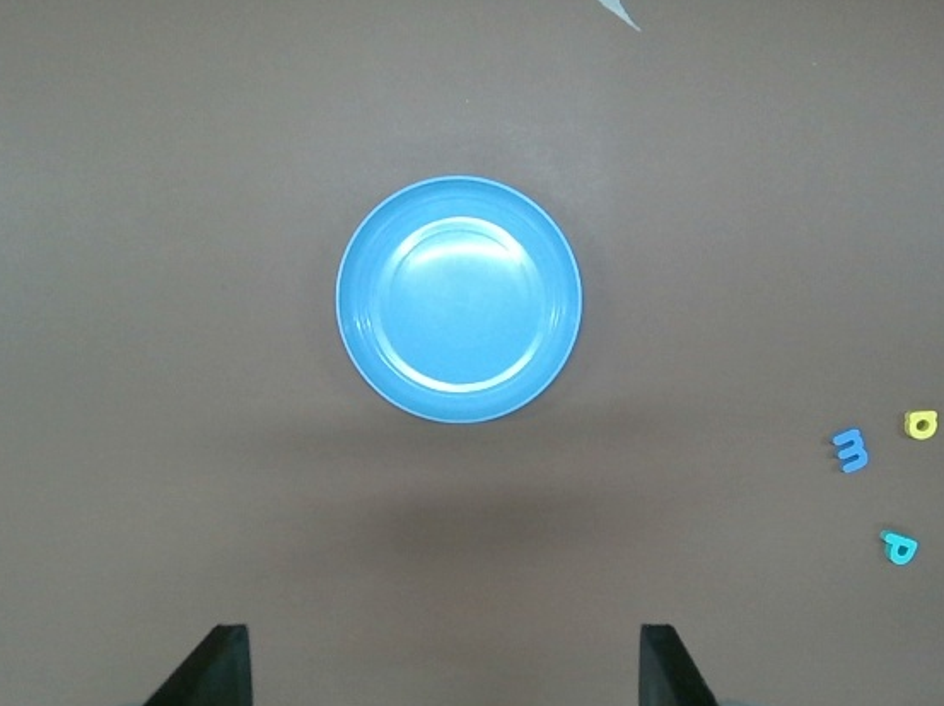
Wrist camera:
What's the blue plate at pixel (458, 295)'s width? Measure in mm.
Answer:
Probably around 197 millimeters.
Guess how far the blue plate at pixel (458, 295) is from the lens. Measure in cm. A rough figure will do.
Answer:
55 centimeters, roughly.
